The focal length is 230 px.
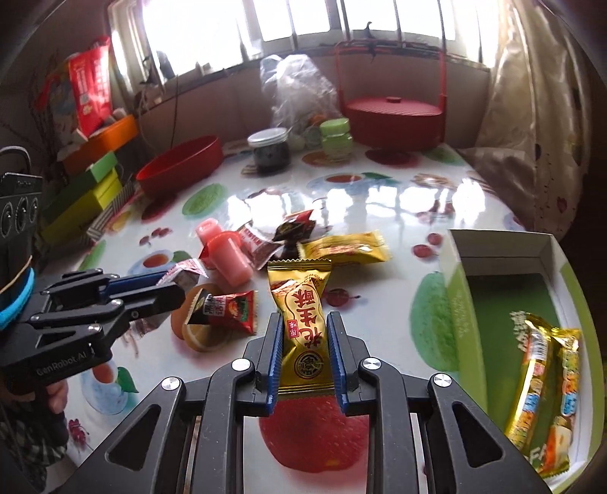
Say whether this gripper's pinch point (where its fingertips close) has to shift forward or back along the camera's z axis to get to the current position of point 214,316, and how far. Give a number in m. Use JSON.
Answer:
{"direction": "forward", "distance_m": 0.048}

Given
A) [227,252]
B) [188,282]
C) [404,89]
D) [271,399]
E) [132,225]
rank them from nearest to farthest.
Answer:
[271,399]
[188,282]
[227,252]
[132,225]
[404,89]

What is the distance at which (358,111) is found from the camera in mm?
368

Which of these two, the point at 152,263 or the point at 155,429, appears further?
the point at 152,263

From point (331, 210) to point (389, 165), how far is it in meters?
0.15

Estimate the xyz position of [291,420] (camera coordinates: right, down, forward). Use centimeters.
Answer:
(-0.8, 10.9, 13.0)

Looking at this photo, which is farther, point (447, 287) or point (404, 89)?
point (404, 89)

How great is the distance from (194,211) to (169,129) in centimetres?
46.8

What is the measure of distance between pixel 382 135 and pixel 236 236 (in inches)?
13.03

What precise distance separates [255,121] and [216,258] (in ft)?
1.72

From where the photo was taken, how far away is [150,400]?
0.05 meters

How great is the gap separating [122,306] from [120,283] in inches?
1.41

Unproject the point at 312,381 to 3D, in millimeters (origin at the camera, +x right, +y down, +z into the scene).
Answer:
(4, 58, 100)

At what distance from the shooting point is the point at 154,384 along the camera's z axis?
15.5 cm

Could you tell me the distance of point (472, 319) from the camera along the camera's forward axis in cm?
11.7

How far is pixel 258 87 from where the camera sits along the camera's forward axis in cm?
49.4

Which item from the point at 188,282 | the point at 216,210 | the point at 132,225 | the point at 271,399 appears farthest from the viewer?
the point at 132,225

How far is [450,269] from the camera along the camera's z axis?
0.16 metres

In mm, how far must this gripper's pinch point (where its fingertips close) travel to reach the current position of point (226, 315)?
81

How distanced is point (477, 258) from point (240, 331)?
0.23 metres

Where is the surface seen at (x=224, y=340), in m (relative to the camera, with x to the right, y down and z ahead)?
(-0.066, 0.069, 0.181)

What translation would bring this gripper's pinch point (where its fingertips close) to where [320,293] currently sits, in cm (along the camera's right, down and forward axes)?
(0.8, -1.7, 0.1)

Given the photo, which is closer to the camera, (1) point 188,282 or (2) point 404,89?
(1) point 188,282

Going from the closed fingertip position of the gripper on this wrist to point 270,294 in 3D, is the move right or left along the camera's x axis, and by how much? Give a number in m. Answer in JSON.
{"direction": "left", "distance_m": 0.030}

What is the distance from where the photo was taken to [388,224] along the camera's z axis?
242 mm

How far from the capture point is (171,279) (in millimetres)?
139

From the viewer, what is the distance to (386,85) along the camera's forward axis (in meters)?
0.45
